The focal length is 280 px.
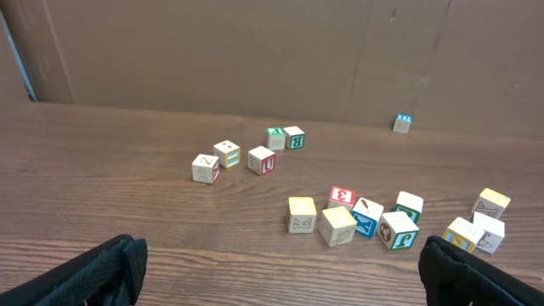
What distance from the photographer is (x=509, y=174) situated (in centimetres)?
47.7

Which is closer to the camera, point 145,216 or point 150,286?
point 150,286

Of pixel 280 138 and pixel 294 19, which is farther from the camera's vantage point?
pixel 294 19

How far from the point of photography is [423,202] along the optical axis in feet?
1.29

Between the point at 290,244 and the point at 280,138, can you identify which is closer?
the point at 290,244

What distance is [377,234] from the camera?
0.34 meters

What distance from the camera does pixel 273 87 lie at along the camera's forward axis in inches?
23.89

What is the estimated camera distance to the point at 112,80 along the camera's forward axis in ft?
2.12

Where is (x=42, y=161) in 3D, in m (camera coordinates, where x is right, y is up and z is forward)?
(-0.354, -0.013, 0.419)

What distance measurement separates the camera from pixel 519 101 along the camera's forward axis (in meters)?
0.59

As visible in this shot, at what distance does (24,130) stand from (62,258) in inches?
14.22

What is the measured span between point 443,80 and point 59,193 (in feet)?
2.31

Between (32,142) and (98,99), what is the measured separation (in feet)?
0.79

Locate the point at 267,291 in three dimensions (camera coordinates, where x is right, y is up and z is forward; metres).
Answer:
(-0.005, -0.131, 0.261)

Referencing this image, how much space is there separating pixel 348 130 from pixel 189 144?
0.33 m

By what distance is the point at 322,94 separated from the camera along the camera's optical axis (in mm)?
605

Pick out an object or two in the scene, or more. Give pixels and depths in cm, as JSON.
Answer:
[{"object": "cardboard wall", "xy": [254, 51], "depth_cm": 57.2}]

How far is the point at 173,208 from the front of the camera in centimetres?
35.0
